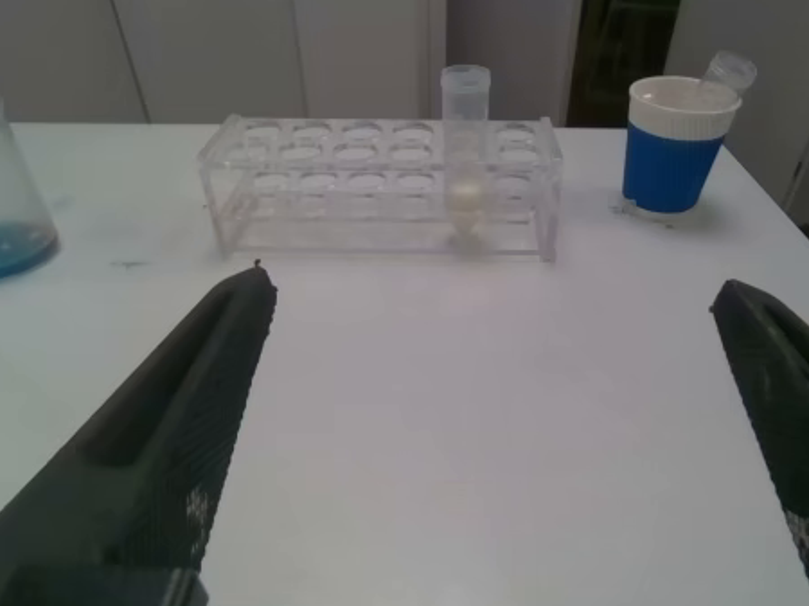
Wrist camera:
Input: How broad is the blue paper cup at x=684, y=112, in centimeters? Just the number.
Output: 6.3
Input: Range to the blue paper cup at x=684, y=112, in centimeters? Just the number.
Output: 39.3
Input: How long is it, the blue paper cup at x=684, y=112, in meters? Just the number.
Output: 0.103
